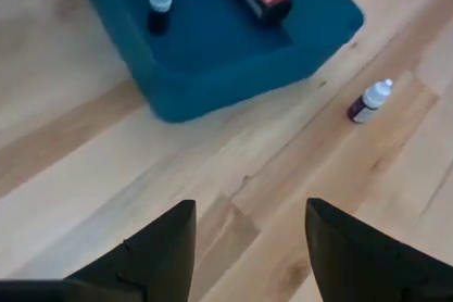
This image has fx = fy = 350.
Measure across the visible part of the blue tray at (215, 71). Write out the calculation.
Real size: about 19.1 cm
Edge pixels: (113, 39), (349, 39)
Size in the image = 349 - 113 = 236 px
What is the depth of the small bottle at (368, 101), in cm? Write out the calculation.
Real size: about 4.8 cm
Edge pixels: (351, 120), (390, 80)
Size in the image = sqrt((390 - 351)^2 + (120 - 80)^2) = 56 px
Depth = focal length * real size / size in the image = 350 * 4.8 / 56 = 30.0 cm
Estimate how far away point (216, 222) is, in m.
0.247
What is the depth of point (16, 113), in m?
0.246
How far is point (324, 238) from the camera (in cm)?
8.9
